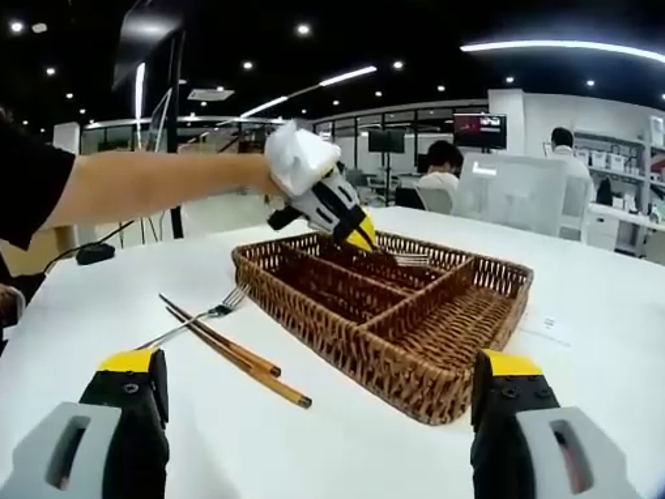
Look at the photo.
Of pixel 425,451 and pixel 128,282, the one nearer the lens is pixel 425,451.
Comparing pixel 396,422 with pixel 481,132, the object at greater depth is pixel 481,132.
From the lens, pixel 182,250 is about 0.54 meters away.
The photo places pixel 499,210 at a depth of 0.87 meters.
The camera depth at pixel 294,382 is 0.22 meters.
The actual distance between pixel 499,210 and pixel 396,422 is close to 0.93 meters.
